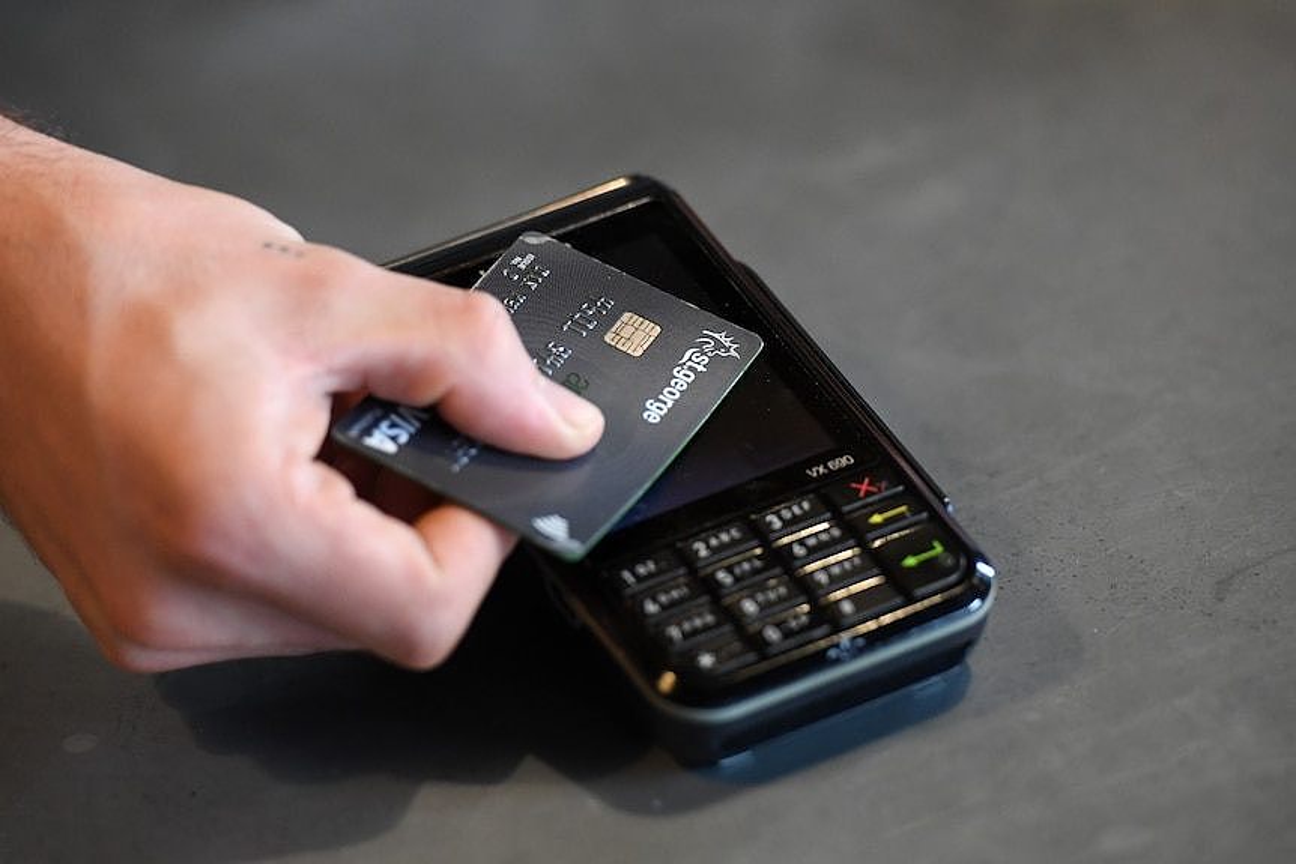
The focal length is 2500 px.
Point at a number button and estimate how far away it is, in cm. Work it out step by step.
Position in the image: (642, 571)
Edge pixels: (606, 582), (678, 559)
Span in the image = sqrt((678 - 606)**2 + (582 - 559)**2) = 76 px
True span ~ 1.5 cm
Depth = focal length * true span / span in the image = 2500 * 1.5 / 76 = 49.3 cm
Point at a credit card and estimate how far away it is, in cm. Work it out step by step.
Position in the image: (594, 362)
Edge pixels: (423, 483), (717, 317)
Span in the image = sqrt((717 - 423)**2 + (483 - 317)**2) = 338 px
True span ~ 7.1 cm
Depth = focal length * true span / span in the image = 2500 * 7.1 / 338 = 52.5 cm
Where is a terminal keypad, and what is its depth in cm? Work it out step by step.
Position in the image: (788, 574)
Edge pixels: (629, 616), (947, 532)
Span in the image = sqrt((947 - 629)**2 + (616 - 532)**2) = 329 px
True span ~ 6.6 cm
Depth = focal length * true span / span in the image = 2500 * 6.6 / 329 = 50.2 cm
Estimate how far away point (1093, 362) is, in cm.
58.4
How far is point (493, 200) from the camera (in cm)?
66.1
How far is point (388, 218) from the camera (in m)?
0.656
